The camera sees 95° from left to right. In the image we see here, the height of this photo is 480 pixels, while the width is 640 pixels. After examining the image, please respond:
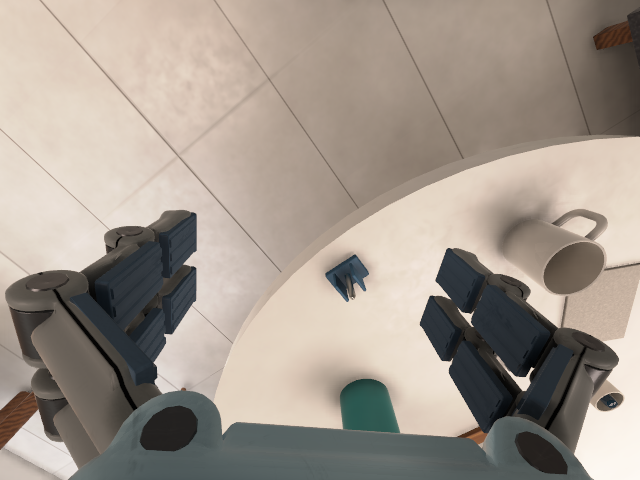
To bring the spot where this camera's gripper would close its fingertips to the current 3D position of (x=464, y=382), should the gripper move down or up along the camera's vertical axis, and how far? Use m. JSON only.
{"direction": "down", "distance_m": 0.042}

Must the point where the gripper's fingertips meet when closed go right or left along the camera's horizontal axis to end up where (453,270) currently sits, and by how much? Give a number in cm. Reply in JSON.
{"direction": "right", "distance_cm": 6.3}

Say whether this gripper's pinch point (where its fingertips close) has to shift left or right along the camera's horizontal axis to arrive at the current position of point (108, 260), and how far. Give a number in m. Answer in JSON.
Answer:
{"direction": "left", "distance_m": 0.062}

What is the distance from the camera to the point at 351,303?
50.3cm

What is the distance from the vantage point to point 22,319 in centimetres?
6.6

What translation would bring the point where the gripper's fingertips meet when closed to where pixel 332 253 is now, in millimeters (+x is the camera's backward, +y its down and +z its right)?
(-317, 5, 20)

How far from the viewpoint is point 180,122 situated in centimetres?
108.0

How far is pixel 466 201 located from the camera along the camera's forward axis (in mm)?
439

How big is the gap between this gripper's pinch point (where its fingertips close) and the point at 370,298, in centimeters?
37.2

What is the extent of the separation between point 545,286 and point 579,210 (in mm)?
123

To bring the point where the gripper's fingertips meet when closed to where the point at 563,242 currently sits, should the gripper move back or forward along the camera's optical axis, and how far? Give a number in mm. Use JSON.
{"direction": "forward", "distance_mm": 226}

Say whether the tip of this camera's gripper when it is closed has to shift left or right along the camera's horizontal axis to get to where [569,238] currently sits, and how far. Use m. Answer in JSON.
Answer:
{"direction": "right", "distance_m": 0.322}

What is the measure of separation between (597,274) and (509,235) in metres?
0.113

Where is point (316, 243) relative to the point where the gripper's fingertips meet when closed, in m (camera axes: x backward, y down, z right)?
(-0.353, -0.011, -0.006)

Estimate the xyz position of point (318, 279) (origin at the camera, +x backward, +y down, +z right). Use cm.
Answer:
(-48.2, 6.5, -0.2)

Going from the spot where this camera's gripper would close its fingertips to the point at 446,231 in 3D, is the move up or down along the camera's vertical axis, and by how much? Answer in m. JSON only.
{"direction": "up", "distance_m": 0.030}

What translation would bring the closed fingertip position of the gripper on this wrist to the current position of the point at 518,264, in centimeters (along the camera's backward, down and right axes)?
(-28.5, 1.9, 29.5)

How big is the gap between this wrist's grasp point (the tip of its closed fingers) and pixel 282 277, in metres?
0.375

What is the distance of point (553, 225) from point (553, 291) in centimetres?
9.6

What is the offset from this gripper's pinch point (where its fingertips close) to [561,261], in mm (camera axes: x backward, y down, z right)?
(-294, 16, 366)
